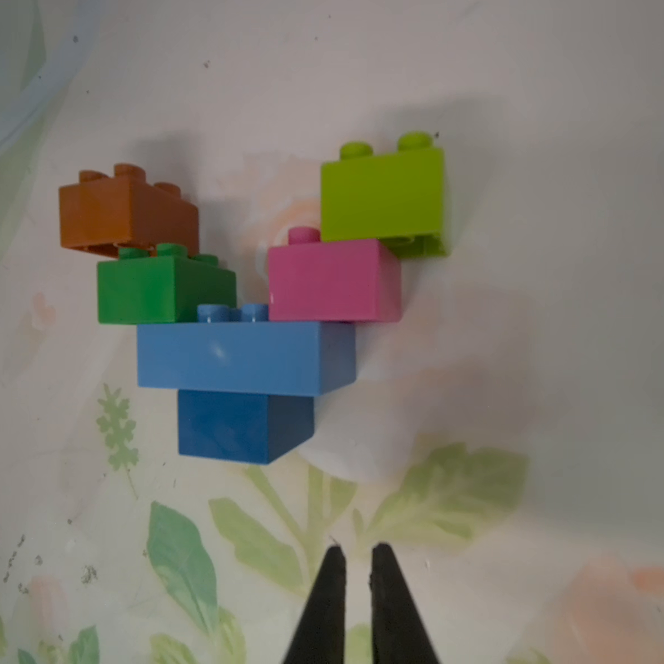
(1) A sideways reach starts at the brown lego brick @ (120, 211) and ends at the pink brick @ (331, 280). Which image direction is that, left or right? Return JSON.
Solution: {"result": "right"}
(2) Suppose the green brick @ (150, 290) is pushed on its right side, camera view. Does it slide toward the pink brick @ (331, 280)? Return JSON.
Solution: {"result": "no"}
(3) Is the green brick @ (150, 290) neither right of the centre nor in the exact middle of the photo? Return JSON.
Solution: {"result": "yes"}
